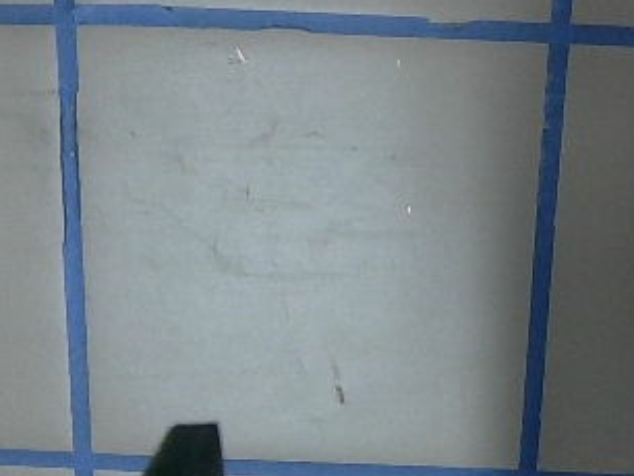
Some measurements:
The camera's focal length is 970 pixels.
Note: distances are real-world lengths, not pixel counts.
Input: Straight-line distance, the point at (367, 104) to the point at (135, 220)?
Output: 13.3 cm
Input: How far into the scene is the point at (278, 143), counting from the camera?
Output: 49.0 cm
Input: What depth would a depth sensor at the camera report for the point at (135, 220)?
Output: 51.0 cm
Input: What's the length of the vector from the point at (181, 276) to the point at (570, 448)?
Output: 22.6 cm
Input: Range to the point at (96, 468)?
Output: 55.0 cm
